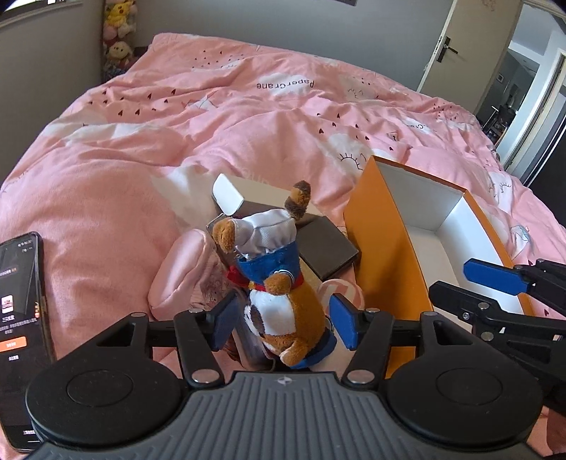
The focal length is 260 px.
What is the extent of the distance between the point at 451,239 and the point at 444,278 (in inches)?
3.21

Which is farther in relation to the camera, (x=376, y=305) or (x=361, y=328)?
(x=376, y=305)

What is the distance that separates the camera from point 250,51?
906 mm

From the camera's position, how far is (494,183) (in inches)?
24.75

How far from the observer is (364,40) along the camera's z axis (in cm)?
153.1

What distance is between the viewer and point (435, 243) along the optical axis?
17.11 inches

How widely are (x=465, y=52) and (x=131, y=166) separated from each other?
249.3 centimetres

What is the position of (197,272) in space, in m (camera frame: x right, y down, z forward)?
(-0.067, 0.028, 0.196)

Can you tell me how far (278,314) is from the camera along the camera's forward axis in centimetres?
16.5

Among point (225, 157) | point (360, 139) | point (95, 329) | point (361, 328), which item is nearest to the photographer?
point (361, 328)

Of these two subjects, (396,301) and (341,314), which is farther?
(396,301)

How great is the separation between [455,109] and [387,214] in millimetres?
1291

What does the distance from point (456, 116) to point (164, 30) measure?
78.41 inches

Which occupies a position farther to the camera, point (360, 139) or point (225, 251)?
point (360, 139)

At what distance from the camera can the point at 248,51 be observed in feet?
2.966

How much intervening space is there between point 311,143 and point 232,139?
0.492ft

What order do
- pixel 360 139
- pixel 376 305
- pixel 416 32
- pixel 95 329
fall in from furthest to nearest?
pixel 416 32
pixel 360 139
pixel 376 305
pixel 95 329

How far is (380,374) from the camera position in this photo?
0.195ft

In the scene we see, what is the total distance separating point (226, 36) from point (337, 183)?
1.774 m

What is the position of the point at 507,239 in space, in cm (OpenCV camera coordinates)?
(45.0, 0.5, 39.3)

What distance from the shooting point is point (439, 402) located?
0.045 meters

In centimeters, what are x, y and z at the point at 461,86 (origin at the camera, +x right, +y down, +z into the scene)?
(155.3, -131.6, 164.4)

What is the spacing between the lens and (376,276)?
0.933ft
